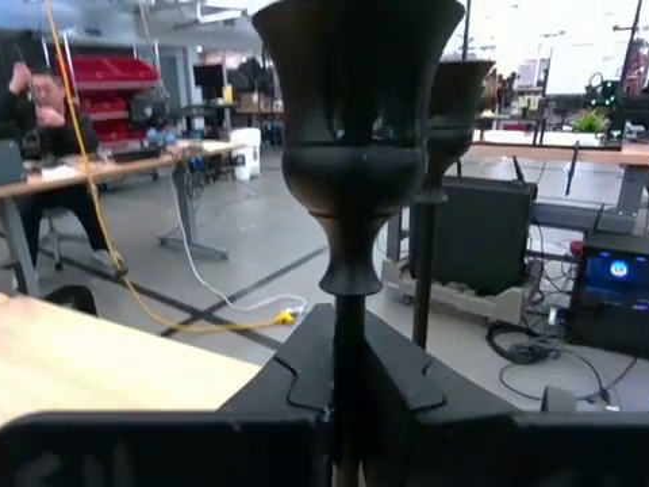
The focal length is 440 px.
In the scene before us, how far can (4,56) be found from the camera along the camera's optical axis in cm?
415.8

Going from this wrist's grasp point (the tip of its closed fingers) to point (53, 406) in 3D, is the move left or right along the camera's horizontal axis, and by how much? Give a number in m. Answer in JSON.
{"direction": "left", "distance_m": 0.155}

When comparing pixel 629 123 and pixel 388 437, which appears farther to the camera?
pixel 629 123

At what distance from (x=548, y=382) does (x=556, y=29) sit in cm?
301.8

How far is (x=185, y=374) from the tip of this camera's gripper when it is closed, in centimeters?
18.8

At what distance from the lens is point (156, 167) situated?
247.9cm

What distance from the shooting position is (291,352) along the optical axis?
7.7cm

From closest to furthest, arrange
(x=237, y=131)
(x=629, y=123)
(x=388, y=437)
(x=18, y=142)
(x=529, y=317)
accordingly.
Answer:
(x=388, y=437), (x=18, y=142), (x=529, y=317), (x=629, y=123), (x=237, y=131)

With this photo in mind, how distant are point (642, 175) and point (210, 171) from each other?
4.067 metres

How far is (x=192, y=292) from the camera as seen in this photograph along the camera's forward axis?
2609 millimetres

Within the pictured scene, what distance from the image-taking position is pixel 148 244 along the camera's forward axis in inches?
132.84

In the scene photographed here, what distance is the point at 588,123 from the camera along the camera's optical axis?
2298 millimetres

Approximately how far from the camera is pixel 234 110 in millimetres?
5413

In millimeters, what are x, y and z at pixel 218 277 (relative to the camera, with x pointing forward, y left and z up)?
(2794, 691, -224)

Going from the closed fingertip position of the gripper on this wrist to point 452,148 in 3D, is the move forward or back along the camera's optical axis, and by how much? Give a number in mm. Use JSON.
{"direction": "forward", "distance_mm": 33}

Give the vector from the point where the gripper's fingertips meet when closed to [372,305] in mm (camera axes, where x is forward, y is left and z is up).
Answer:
(2379, -261, -327)

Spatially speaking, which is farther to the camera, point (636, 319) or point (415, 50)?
point (636, 319)

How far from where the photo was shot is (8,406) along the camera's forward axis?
0.232m

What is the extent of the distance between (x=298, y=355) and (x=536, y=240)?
264.2cm

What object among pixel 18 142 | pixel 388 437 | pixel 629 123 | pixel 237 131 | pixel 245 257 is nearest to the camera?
pixel 388 437

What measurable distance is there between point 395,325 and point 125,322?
1441 mm

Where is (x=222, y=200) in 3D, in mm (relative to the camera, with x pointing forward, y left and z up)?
(4560, 1083, 447)

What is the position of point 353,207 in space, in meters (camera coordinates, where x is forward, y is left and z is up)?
(0.080, -0.005, 0.006)

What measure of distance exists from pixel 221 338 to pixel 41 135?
5.058 feet

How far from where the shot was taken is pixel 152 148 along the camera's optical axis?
8.581 feet

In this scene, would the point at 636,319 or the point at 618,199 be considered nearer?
the point at 636,319

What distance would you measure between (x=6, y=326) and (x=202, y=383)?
0.177 meters
